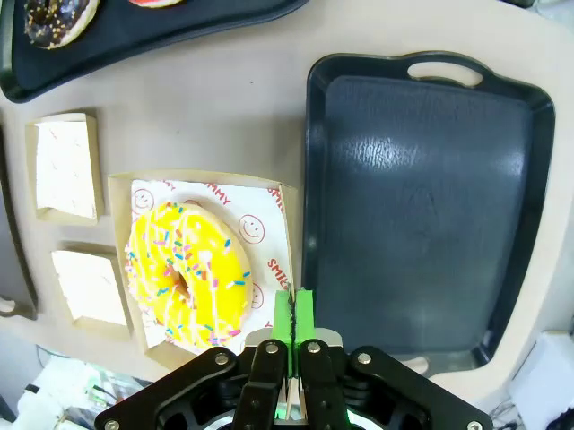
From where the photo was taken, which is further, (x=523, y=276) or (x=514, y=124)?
(x=523, y=276)

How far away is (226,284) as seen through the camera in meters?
0.158

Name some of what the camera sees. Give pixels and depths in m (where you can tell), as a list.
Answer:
- yellow-glazed ring donut (187, 273)
- square cardboard box (289, 225): 0.154 m

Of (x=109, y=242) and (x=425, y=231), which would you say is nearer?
(x=425, y=231)

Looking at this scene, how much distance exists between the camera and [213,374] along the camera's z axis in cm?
9.0

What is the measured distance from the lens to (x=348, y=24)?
0.290 metres

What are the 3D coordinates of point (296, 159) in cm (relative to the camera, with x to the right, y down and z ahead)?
(0.9, -6.8, 34.6)

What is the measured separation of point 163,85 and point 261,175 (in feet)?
0.509

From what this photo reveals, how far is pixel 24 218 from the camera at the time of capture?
414mm

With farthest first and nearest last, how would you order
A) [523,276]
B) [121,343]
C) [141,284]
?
[121,343]
[523,276]
[141,284]

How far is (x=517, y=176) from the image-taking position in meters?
0.318

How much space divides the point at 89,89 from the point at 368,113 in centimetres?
34.2

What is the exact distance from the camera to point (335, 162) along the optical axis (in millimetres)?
337

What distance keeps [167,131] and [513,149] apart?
1.328 feet

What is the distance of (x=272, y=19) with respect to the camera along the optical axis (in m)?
0.281

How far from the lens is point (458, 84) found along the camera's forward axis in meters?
0.293

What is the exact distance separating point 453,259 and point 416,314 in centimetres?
8.9

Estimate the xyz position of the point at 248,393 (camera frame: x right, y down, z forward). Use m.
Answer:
(-0.010, 0.046, 0.079)
